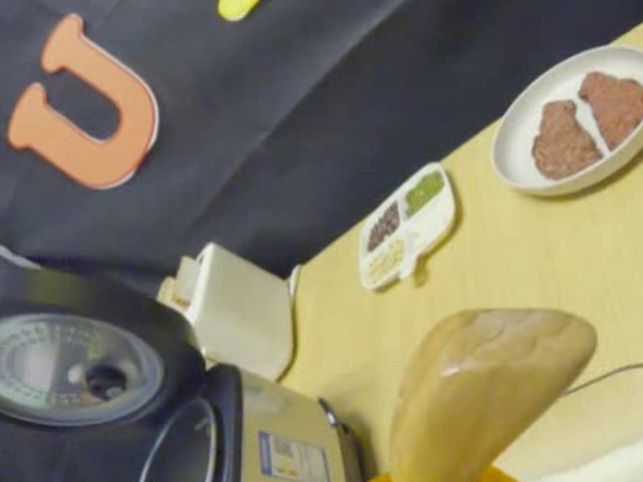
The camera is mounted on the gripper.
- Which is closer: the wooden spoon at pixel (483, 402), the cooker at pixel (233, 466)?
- the wooden spoon
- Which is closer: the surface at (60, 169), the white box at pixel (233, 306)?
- the white box at pixel (233, 306)
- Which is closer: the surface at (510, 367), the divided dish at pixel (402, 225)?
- the surface at (510, 367)
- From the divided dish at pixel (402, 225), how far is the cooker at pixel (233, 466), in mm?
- 408 mm
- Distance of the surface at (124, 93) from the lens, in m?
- 0.820 m
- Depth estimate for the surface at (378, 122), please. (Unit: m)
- 0.775 m
